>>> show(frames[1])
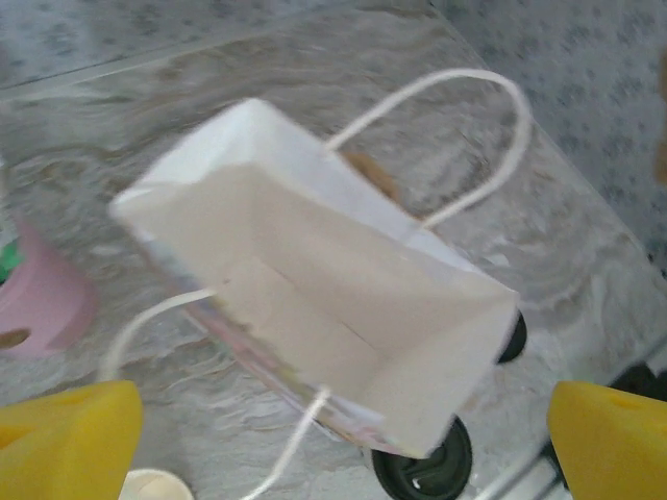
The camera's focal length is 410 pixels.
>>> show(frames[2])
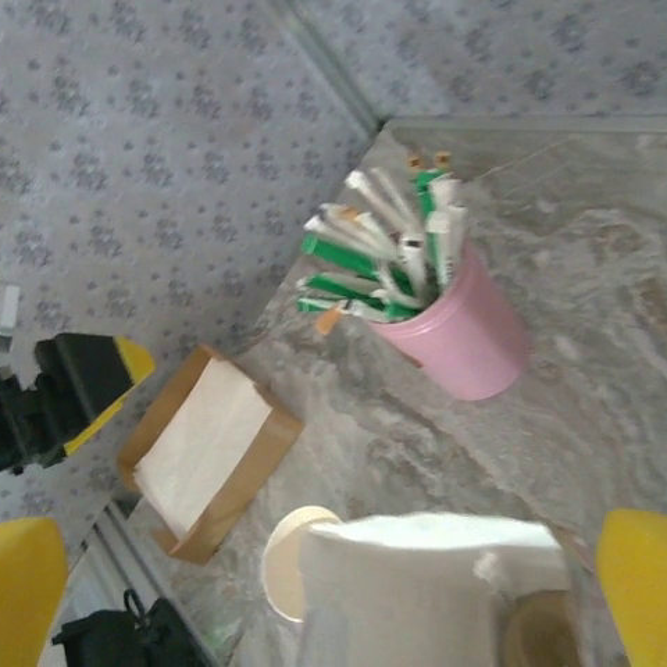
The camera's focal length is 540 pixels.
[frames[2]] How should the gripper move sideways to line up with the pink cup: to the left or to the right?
right
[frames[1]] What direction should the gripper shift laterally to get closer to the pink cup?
left
